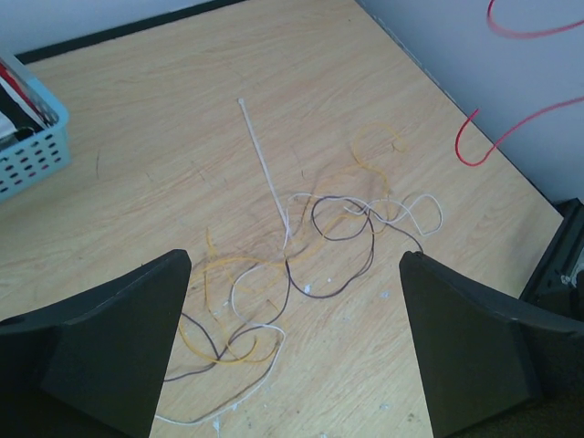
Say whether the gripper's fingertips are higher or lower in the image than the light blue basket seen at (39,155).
lower
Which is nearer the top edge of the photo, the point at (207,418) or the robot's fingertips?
the robot's fingertips
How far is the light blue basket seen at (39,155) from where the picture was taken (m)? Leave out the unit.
0.368
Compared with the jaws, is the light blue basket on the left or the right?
left
